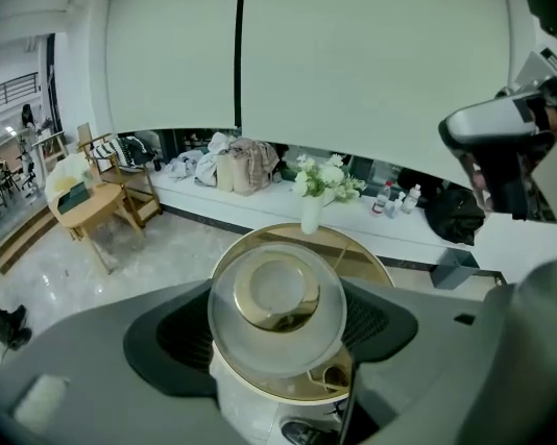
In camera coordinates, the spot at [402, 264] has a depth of 95.6 cm.
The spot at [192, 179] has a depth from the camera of 109.6 cm.
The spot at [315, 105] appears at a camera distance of 72.1 cm.
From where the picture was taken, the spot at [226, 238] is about 122.6 cm away.
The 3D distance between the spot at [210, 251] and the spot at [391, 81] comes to 156.4 cm.
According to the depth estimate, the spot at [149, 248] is 106.7 cm from the camera.
